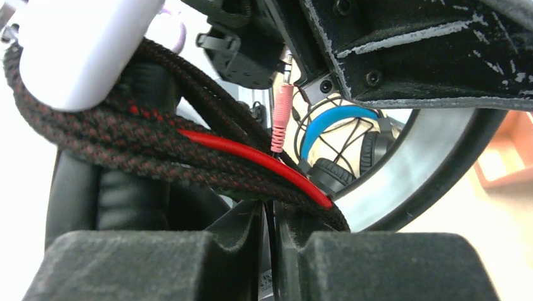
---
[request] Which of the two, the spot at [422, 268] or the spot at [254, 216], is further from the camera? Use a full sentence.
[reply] Comparing how far the spot at [422, 268] and the spot at [254, 216] are from the camera, the farther is the spot at [254, 216].
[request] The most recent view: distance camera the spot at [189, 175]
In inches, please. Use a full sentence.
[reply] Looking through the camera, the spot at [189, 175] is about 3.2 in away.
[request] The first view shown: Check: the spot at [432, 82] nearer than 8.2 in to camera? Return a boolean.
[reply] true
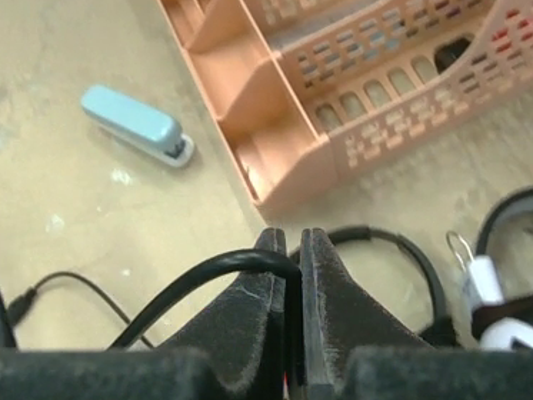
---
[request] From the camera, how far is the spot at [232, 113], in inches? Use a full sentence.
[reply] Measured from the camera, the spot at [232, 113] is 20.0 in away.
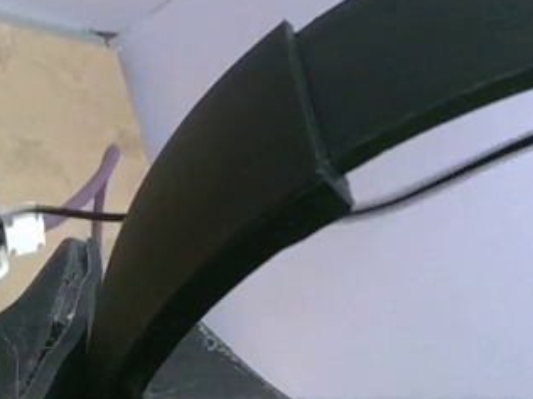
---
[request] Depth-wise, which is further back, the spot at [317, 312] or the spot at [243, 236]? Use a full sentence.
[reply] Of the spot at [317, 312] and the spot at [243, 236], the more distant from the viewpoint is the spot at [317, 312].
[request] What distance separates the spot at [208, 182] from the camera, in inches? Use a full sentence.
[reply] Along the camera's viewing axis, the spot at [208, 182] is 2.8 in out.
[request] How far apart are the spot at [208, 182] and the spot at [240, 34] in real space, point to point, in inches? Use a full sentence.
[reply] The actual distance between the spot at [208, 182] and the spot at [240, 34] is close to 35.0 in.
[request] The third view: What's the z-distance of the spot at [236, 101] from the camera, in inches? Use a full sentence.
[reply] The distance from the camera to the spot at [236, 101] is 3.0 in.
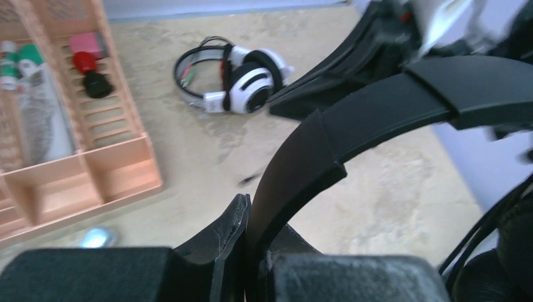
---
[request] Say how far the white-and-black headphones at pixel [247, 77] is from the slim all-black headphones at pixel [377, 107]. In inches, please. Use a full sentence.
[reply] In the real scene, the white-and-black headphones at pixel [247, 77] and the slim all-black headphones at pixel [377, 107] are separated by 17.0 in, point to point.
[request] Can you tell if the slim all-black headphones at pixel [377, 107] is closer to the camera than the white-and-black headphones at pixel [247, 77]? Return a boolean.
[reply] true
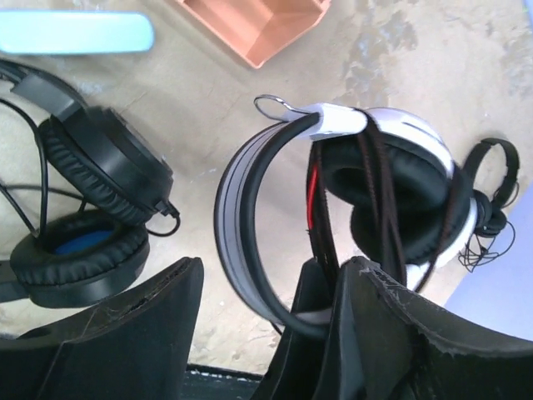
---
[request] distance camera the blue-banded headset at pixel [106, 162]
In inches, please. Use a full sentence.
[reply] The camera's distance to the blue-banded headset at pixel [106, 162] comes out to 9.9 in.
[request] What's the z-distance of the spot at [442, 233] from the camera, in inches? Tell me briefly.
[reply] The spot at [442, 233] sits 9.2 in from the camera.
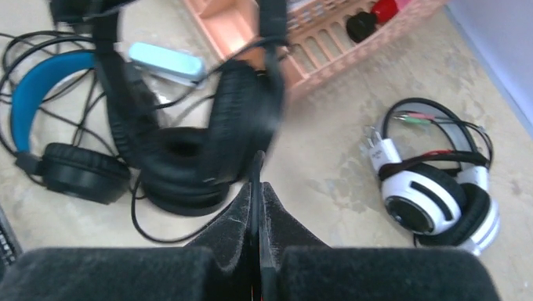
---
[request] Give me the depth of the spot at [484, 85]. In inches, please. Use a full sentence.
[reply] By my estimate, the spot at [484, 85] is 20.9 in from the camera.
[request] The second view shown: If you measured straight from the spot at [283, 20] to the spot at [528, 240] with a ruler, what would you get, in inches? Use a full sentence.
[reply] Measured point to point, the spot at [283, 20] and the spot at [528, 240] are 11.1 in apart.
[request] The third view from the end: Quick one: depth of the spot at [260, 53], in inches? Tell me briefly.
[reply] The spot at [260, 53] is at a depth of 20.0 in.
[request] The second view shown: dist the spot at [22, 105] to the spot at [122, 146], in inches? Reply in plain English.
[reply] Straight-line distance, the spot at [22, 105] to the spot at [122, 146]: 4.7 in.
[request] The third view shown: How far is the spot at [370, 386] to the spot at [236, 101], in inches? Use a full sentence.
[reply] The 3D distance between the spot at [370, 386] and the spot at [236, 101] comes to 32.0 in.
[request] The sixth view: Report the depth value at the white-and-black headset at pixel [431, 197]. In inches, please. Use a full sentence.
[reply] The estimated depth of the white-and-black headset at pixel [431, 197] from the camera is 15.6 in.
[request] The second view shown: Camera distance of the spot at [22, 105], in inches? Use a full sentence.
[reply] The z-distance from the camera to the spot at [22, 105] is 23.8 in.
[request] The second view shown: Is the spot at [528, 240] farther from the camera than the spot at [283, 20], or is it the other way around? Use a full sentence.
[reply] Given the spot at [528, 240] and the spot at [283, 20], the farther one from the lens is the spot at [283, 20].
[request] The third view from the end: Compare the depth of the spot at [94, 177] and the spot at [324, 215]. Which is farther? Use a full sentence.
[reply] For the spot at [94, 177] versus the spot at [324, 215], the deeper object is the spot at [324, 215].
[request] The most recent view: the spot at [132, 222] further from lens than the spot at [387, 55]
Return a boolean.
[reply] false
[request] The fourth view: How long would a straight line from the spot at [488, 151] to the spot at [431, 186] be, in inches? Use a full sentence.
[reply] The distance of the spot at [488, 151] from the spot at [431, 186] is about 6.3 in.
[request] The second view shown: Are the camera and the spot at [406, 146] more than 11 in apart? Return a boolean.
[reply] true
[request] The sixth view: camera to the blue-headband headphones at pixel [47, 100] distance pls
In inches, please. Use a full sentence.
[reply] Looking through the camera, the blue-headband headphones at pixel [47, 100] are about 18.0 in away.
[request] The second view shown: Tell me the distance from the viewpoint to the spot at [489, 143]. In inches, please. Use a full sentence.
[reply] The camera's distance to the spot at [489, 143] comes out to 19.8 in.
